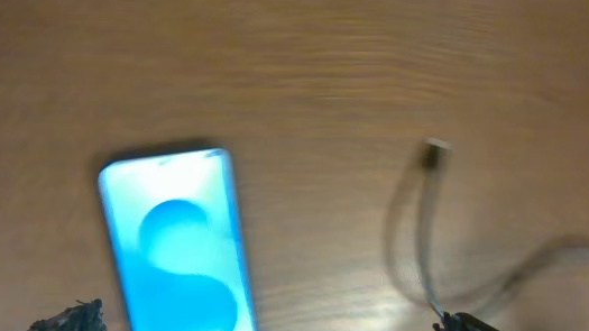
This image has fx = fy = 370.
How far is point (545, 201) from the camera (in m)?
0.32
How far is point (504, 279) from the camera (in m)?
0.31
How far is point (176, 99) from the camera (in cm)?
22.5
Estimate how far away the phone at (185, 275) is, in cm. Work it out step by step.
True span: about 7.5 cm
Endpoints: (122, 286), (246, 265)
Span in the image = sqrt((246 - 122)^2 + (286 - 265)^2) = 126 px
Distance from the camera = focal length * true span / span in the image = 370 * 7.5 / 126 = 22.0 cm
